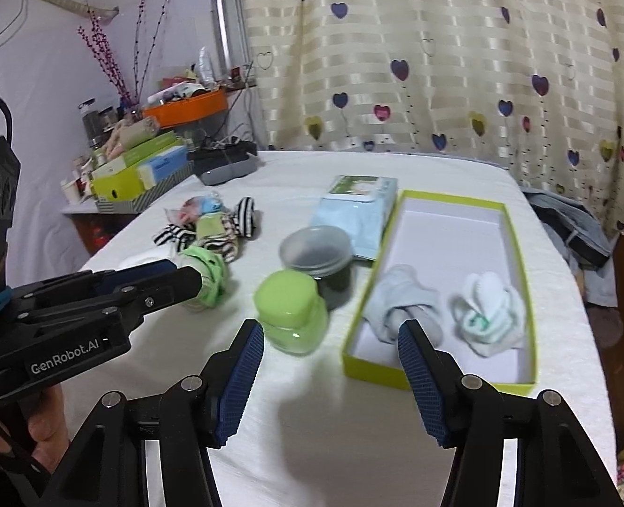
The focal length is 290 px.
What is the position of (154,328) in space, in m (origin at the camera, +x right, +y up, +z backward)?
(-0.181, -0.085, -0.287)

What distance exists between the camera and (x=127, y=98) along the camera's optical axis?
2.846 ft

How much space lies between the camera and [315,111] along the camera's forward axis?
74.8 cm

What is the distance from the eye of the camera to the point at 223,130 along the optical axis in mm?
958

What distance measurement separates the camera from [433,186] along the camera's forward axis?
18.36 inches

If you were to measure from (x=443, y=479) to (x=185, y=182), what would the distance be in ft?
2.454

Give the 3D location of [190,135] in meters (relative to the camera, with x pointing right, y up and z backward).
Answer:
(-0.416, 0.397, -0.862)

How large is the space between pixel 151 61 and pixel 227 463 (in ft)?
4.081

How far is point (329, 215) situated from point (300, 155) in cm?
42.1

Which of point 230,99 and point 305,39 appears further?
point 230,99

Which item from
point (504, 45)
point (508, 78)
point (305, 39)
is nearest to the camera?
point (504, 45)

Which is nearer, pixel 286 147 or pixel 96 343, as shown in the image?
pixel 96 343

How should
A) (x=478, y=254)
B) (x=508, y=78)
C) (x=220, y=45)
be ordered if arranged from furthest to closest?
(x=220, y=45)
(x=508, y=78)
(x=478, y=254)

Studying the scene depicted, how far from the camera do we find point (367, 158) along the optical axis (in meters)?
0.607

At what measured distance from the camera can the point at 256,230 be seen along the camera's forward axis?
0.425 metres

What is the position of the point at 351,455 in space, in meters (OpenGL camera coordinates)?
(0.025, -0.141, -0.164)

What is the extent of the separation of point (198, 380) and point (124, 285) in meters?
0.083

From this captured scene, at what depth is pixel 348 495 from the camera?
0.140m

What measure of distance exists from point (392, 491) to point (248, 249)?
0.328 metres

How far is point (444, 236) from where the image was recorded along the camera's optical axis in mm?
345

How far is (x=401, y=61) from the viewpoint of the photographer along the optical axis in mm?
636

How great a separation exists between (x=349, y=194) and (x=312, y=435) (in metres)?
0.249

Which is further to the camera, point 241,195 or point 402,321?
point 241,195
